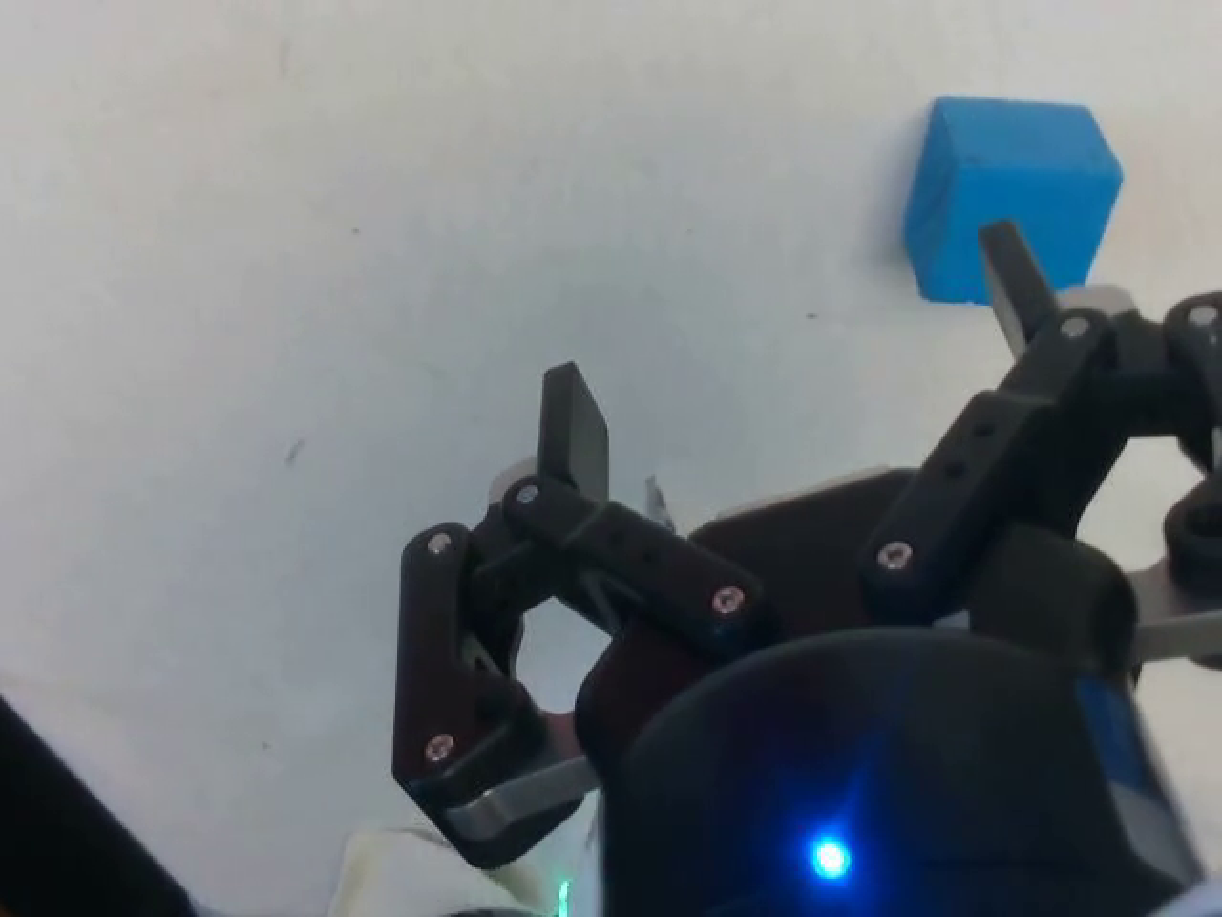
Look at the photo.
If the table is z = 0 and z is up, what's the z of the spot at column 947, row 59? 0.0 cm
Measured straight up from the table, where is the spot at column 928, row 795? 31.1 cm
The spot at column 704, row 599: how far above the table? 27.5 cm
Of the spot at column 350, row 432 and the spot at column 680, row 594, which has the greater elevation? the spot at column 680, row 594
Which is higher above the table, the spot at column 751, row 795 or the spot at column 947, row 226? the spot at column 751, row 795
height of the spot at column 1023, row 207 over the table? 5.2 cm
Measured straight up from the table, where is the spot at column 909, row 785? 30.9 cm
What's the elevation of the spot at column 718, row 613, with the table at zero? 27.9 cm
